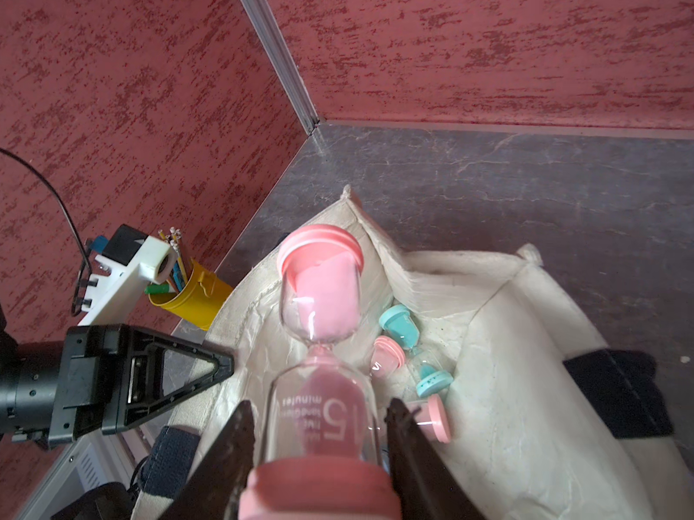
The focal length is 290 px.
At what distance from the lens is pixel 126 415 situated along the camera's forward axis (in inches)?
7.36

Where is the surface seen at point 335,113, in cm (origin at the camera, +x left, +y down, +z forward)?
(3.2, -35.5, 75.4)

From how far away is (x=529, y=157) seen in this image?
1.619 feet

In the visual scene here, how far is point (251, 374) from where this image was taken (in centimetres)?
25.0

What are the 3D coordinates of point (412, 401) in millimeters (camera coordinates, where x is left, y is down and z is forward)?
(-76, 156, 360)

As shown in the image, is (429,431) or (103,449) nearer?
(429,431)

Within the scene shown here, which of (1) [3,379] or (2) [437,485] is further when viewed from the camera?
(1) [3,379]

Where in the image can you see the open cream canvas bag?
(512, 342)

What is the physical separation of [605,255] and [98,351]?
20.81 inches

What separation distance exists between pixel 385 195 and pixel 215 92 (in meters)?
0.400

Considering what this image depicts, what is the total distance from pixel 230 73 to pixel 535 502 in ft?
2.462

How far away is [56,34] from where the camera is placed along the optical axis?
1.190ft

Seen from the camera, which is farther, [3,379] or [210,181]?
[210,181]

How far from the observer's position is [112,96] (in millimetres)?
431

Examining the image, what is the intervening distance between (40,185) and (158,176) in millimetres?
171

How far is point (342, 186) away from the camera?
60.6cm

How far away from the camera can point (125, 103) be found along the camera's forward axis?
447mm

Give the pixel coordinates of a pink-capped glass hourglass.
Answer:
(320,311)

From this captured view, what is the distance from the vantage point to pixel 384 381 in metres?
0.385
